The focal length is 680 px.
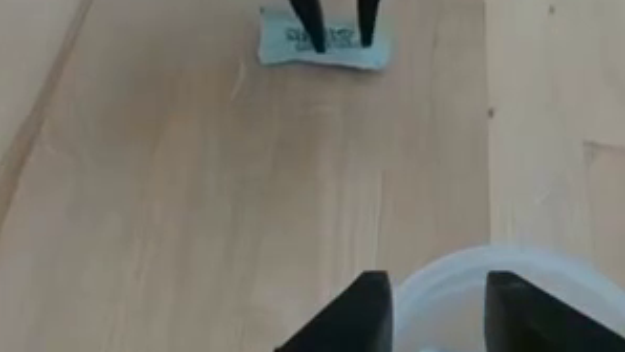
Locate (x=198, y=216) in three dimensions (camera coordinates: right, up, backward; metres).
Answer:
(-0.044, -0.016, -0.268)

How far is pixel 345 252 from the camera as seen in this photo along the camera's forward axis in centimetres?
26.7

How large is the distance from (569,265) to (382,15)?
16.9 cm

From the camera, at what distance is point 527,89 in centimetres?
32.3

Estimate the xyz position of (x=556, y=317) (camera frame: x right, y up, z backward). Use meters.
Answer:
(0.031, -0.018, -0.084)

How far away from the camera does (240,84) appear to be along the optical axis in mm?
305

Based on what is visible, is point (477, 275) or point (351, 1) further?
point (351, 1)

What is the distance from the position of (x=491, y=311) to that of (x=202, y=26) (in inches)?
9.88

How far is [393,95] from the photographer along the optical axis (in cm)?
31.1

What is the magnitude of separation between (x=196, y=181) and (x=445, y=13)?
0.516 ft

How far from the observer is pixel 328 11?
1.098 ft

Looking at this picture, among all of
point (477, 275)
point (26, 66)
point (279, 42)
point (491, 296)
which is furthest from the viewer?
point (279, 42)

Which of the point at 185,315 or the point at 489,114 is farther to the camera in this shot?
the point at 489,114

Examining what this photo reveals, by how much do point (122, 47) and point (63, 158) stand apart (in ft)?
0.200

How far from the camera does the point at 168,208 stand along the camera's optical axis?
10.59 inches

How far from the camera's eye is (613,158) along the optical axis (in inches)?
12.08

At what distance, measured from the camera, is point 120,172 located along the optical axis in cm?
27.5
